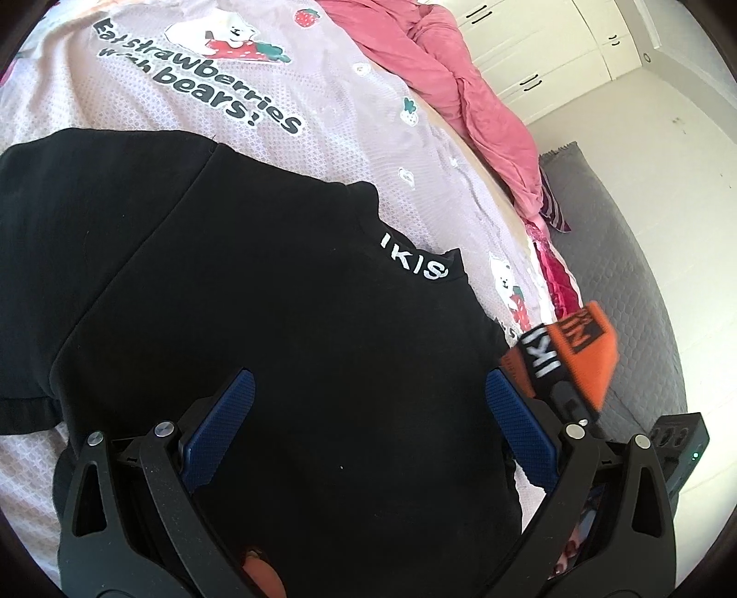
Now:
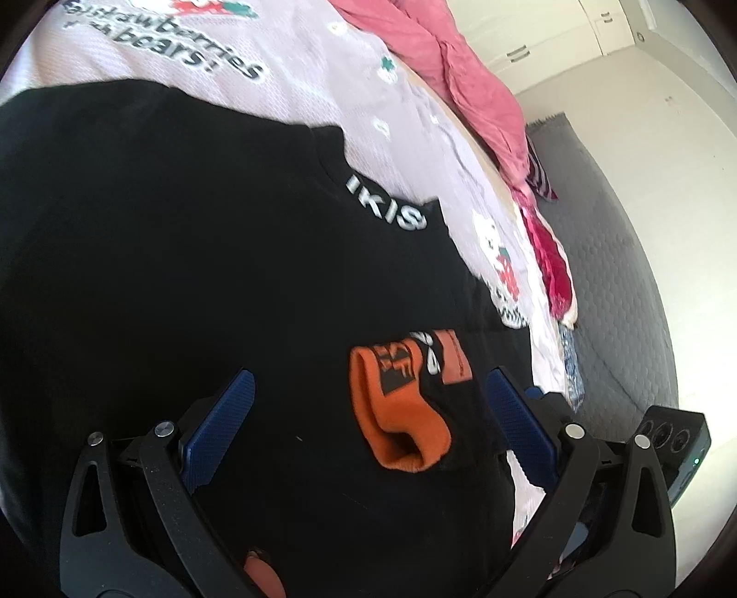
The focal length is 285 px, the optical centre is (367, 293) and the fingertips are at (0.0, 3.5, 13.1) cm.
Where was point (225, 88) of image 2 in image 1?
[267, 142]
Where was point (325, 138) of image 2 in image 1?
[360, 195]
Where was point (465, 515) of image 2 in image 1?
[470, 520]
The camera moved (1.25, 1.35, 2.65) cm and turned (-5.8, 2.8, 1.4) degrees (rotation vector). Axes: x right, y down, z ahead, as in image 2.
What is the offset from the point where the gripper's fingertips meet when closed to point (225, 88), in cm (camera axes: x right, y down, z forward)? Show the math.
Match in image 1: (267, 142)
Lens distortion: too large to triangulate
Depth by eye ≈ 14.2 cm
Right of the camera ≈ -10.1 cm
Down from the camera ≈ -14.5 cm
Offset = (right, down, depth) − fingertips = (-10.1, -14.5, 14.2) − (0.0, 3.5, 13.1) = (-10.1, -18.0, 1.1) cm
Between the fingers? no
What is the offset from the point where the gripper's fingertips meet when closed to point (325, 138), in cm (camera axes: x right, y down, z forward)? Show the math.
Match in image 1: (360, 195)
Lens distortion: too large to triangulate
Depth by eye ≈ 18.2 cm
Right of the camera ≈ -3.1 cm
Down from the camera ≈ -11.2 cm
Offset = (right, down, depth) − fingertips = (-3.1, -11.2, 18.2) − (0.0, 3.5, 13.1) = (-3.1, -14.7, 5.1) cm
Between the fingers? no
